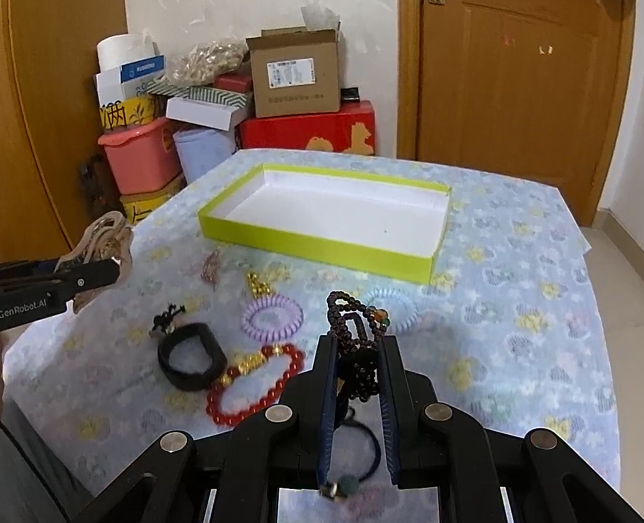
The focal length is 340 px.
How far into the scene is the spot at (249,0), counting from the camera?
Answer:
84.0 cm
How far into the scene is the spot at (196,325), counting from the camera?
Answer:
27.6 cm
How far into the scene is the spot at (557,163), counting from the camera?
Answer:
103.6 cm
